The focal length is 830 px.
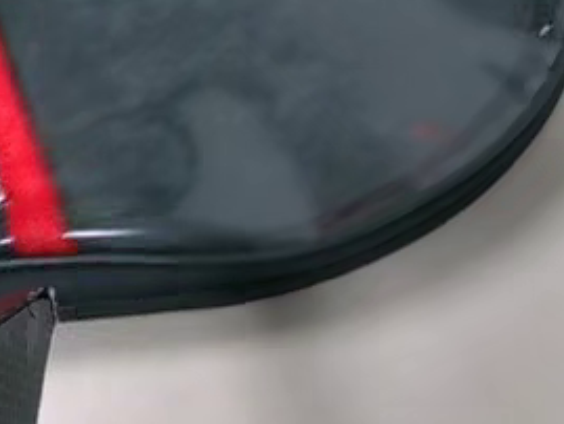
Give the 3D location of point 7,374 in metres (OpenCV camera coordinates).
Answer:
(-0.028, 0.017, 0.083)

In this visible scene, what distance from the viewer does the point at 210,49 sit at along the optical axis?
0.682 feet

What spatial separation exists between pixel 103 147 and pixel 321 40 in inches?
2.45

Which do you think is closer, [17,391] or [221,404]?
[17,391]

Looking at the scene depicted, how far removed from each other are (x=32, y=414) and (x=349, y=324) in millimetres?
118

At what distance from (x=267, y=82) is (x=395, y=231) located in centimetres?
4.9

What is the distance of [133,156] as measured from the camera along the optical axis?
0.194 metres

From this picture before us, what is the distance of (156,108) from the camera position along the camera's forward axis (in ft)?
0.655

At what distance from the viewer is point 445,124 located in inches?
7.94

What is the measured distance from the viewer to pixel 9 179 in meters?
0.188

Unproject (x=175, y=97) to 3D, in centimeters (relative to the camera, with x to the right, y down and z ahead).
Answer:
(-2.6, -2.8, 20.1)

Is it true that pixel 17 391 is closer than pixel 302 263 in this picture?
Yes

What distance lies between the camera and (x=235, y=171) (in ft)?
0.634

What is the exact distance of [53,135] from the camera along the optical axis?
7.67 inches

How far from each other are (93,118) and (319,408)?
87 millimetres

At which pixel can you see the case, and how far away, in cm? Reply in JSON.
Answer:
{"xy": [246, 51], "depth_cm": 21.1}

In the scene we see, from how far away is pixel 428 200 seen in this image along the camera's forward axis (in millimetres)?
195
